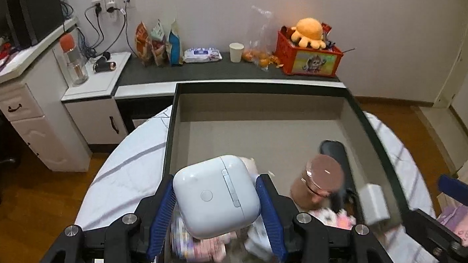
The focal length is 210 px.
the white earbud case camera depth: 0.10 m.
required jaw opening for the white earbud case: 0.04 m.
